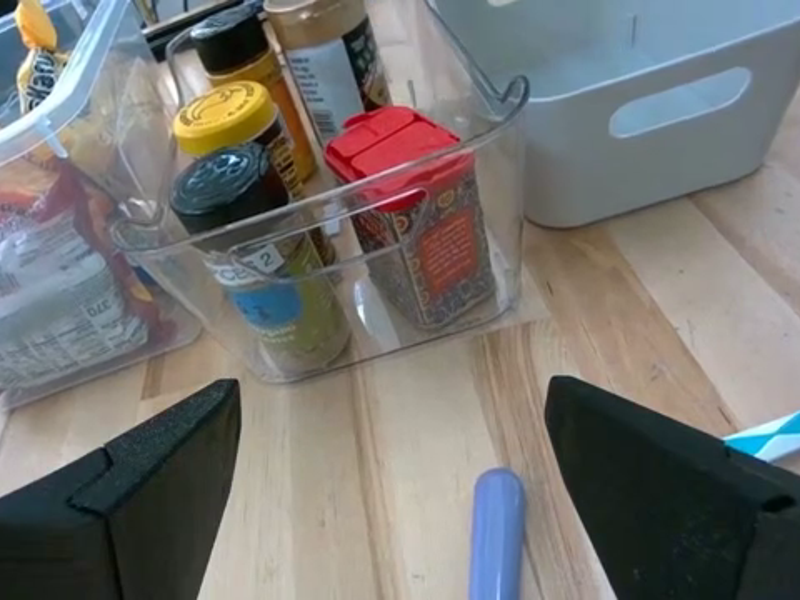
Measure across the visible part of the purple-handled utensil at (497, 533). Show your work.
Actual size ≈ 1.8 cm
Edge pixels: (470, 532), (523, 535)
Size in the image = √((523 − 470)² + (535 − 532)²) = 53 px
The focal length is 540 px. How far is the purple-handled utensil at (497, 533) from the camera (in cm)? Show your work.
Depth = focal length × actual size ÷ size in the image = 540 × 1.8 ÷ 53 = 18.3 cm
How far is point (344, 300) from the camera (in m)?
0.23
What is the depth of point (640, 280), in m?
0.24
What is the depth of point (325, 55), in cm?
30.8
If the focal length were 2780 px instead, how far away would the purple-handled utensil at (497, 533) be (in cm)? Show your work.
Depth = focal length × actual size ÷ size in the image = 2780 × 1.8 ÷ 53 = 94.4 cm
